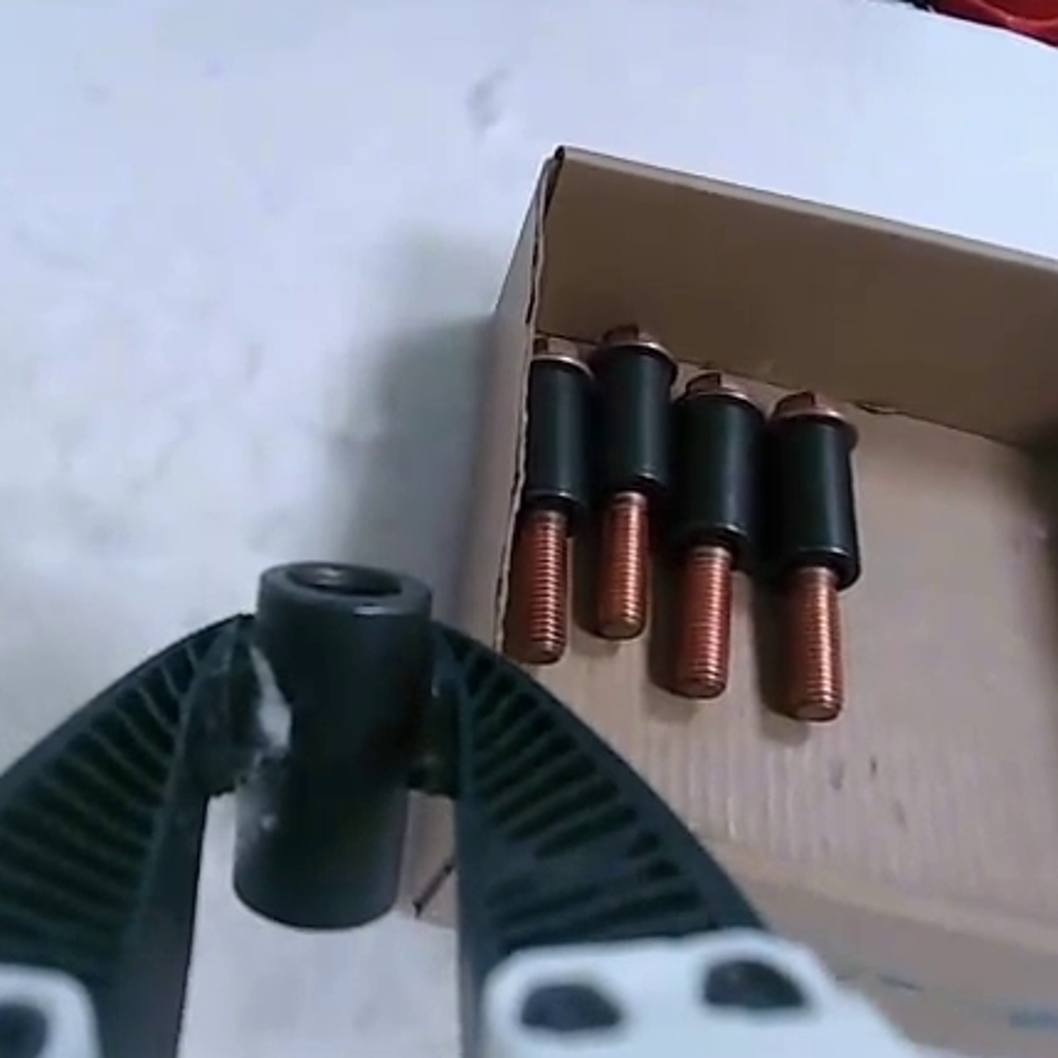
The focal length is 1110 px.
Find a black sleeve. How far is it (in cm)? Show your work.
Position in the image: (329, 741)
Edge pixels: (327, 927), (353, 566)
Apparent size = sqrt((353 - 327)**2 + (927 - 566)**2) = 362 px
True size ~ 4.1 cm
Distance from the camera = focal length * true size / apparent size = 1110 * 4.1 / 362 = 12.6 cm
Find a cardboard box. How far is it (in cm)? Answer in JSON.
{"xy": [945, 334], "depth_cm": 25.1}
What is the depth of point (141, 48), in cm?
31.8
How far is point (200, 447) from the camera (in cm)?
23.6
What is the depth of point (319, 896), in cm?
12.5
